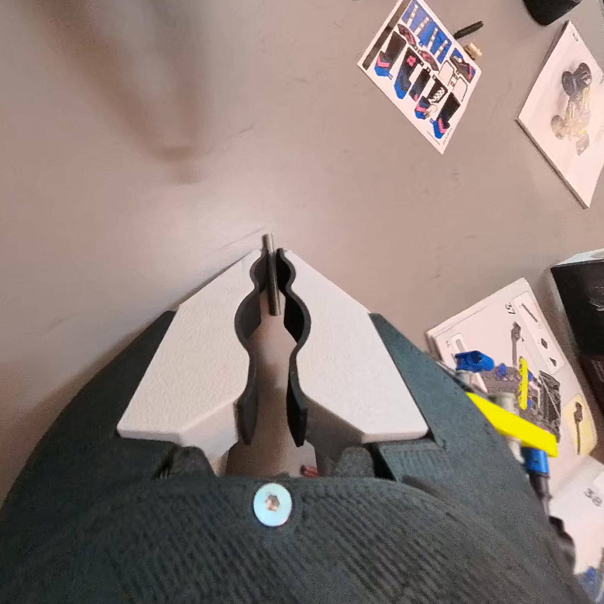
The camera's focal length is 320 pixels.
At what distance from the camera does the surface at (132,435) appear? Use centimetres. Depth: 6.2 centimetres.
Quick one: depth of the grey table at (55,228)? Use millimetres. Somewhere near 113 millimetres.
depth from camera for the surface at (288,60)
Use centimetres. Looks like 16.3 centimetres.
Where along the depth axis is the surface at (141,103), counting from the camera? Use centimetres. Approximately 12.8 centimetres.
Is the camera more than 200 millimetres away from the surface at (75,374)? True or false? False
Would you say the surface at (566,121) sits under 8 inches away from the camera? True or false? False
